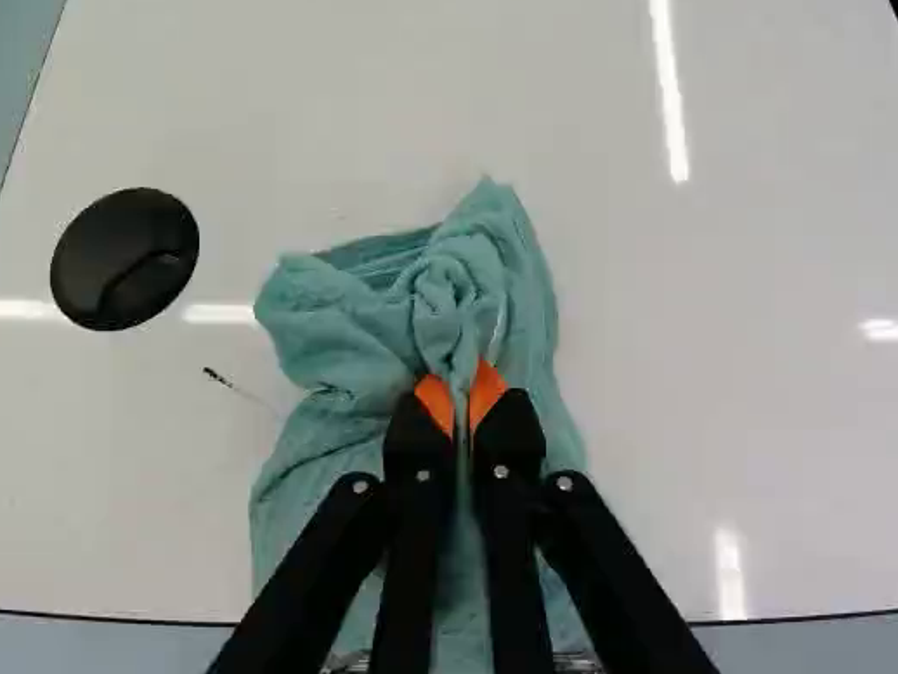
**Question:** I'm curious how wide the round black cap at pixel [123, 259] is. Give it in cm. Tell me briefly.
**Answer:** Just about 9.1 cm.

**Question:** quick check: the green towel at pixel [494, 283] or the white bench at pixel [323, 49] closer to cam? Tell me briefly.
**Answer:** The green towel is closest.

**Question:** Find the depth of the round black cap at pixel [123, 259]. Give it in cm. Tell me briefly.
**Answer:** I'd say 24.0 cm.

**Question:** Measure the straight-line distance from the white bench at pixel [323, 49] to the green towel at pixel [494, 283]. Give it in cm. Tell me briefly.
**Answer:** Around 21.6 cm.

